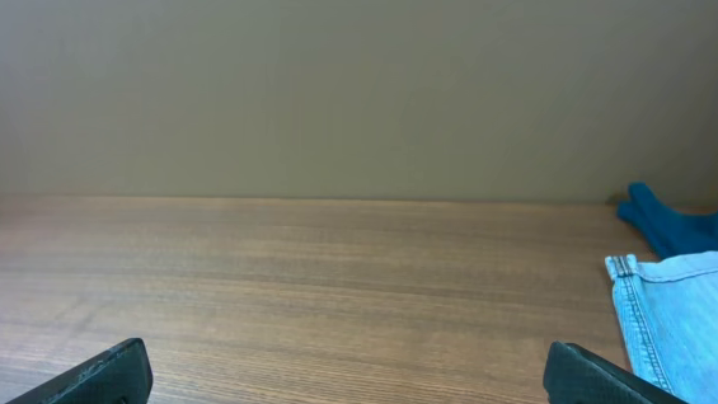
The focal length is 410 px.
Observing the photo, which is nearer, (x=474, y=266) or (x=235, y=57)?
(x=474, y=266)

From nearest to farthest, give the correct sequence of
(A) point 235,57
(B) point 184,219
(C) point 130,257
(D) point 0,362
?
1. (D) point 0,362
2. (C) point 130,257
3. (A) point 235,57
4. (B) point 184,219

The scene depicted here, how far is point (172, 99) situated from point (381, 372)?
1.692 feet

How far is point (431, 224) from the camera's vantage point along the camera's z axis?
0.555 metres

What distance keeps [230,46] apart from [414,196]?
337 mm

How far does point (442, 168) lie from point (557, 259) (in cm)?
20.4

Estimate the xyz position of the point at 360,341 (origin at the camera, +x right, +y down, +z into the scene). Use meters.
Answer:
(0.001, 0.124, 0.364)

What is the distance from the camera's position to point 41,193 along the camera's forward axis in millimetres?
776

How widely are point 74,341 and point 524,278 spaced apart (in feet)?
1.484

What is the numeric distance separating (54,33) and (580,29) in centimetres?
72.6

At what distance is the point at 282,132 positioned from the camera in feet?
2.025

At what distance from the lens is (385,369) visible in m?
0.333

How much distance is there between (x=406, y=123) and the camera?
0.575 metres

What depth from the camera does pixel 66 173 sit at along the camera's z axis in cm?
73.9

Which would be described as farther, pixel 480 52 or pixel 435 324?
pixel 480 52

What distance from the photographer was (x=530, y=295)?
1.333ft

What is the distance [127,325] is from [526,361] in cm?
37.4

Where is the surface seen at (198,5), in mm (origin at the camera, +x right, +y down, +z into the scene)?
(-214, -262, 552)

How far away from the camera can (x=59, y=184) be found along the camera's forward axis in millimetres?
757

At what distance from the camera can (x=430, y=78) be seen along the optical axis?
540 millimetres

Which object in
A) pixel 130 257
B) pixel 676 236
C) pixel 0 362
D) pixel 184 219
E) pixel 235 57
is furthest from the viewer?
pixel 184 219

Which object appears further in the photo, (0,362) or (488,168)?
(488,168)

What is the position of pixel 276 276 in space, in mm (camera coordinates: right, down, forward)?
(-94, 85, 468)
